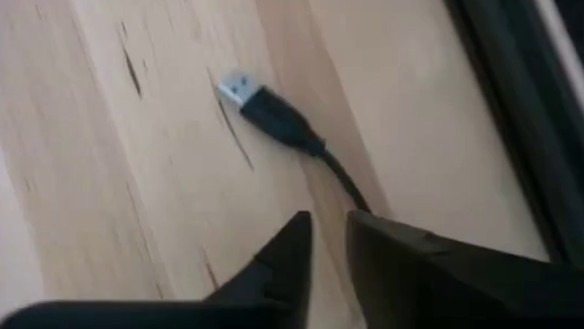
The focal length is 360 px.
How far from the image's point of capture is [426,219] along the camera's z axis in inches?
5.61

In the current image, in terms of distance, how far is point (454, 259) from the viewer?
66mm

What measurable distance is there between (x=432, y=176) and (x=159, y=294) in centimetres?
11.6

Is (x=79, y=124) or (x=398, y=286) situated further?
(x=79, y=124)

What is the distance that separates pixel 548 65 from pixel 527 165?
0.127 feet

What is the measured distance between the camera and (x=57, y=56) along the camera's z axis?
0.144 meters

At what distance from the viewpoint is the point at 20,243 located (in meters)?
0.138

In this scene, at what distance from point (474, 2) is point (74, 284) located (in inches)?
7.46

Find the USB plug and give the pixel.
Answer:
[258, 102]

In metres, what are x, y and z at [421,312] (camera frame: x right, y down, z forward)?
(0.021, 0.024, 0.059)

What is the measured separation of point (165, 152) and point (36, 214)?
0.181 ft

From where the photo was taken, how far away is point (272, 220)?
0.141 metres

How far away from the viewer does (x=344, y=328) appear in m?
0.139

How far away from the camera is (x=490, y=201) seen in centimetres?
14.4

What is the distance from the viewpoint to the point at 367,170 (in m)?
0.144

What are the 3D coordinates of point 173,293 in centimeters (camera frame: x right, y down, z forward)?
(-4.5, 4.9, 13.8)

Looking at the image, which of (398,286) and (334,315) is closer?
(398,286)
